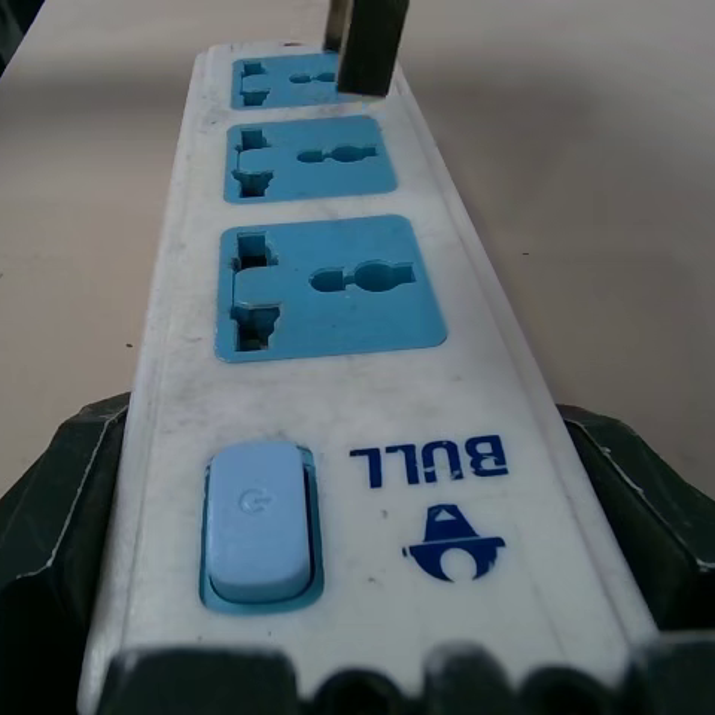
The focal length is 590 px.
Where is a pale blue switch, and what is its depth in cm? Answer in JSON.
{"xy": [255, 525], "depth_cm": 6.3}
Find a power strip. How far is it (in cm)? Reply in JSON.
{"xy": [322, 432], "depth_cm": 7.2}
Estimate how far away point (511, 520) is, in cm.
6.4
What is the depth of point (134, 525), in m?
0.066
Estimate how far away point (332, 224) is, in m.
0.099
